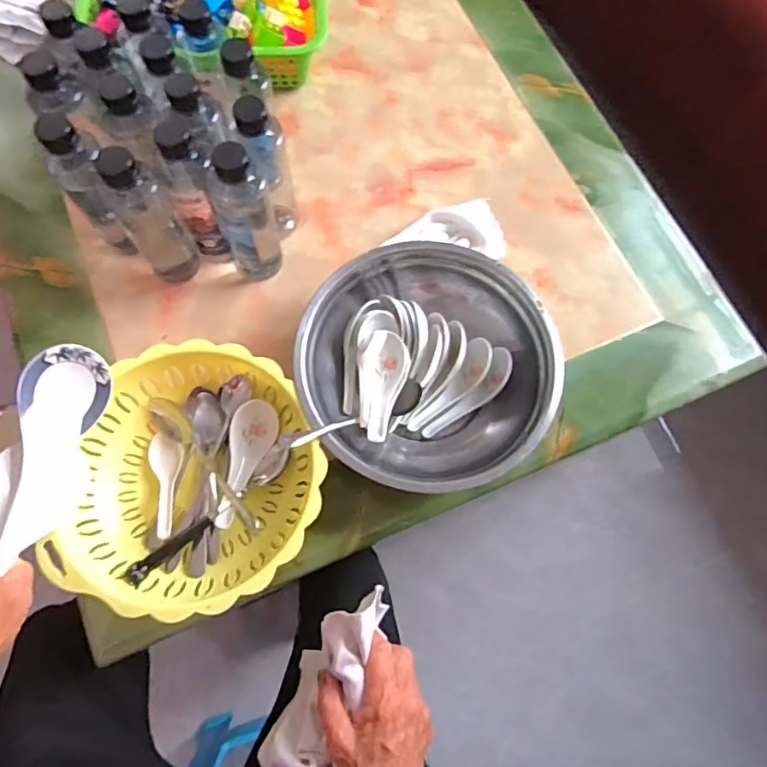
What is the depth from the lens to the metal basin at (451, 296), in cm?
56.6
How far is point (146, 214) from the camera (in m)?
0.518
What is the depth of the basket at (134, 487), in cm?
52.4
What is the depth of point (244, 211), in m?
0.531
